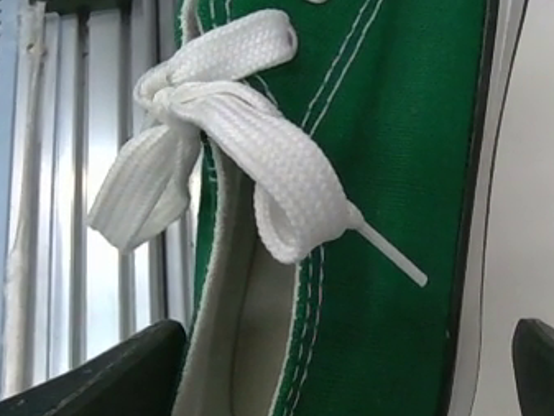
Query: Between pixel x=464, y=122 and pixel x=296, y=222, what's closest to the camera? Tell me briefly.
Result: Between pixel x=296, y=222 and pixel x=464, y=122, the nearer to the camera turns out to be pixel x=296, y=222.
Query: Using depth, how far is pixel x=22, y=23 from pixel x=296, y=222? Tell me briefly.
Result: Taking depth into account, pixel x=22, y=23 and pixel x=296, y=222 are 44 cm apart.
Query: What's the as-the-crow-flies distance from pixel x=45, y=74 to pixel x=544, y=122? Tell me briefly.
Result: distance from pixel x=45, y=74 to pixel x=544, y=122 is roughly 33 cm
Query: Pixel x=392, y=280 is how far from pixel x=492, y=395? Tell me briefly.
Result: Pixel x=492, y=395 and pixel x=392, y=280 are 24 cm apart.
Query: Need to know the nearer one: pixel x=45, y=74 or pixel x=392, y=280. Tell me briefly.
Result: Looking at pixel x=45, y=74 and pixel x=392, y=280, the camera sits closer to pixel x=392, y=280.
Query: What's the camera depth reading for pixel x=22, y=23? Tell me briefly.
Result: The range from the camera to pixel x=22, y=23 is 48 cm.
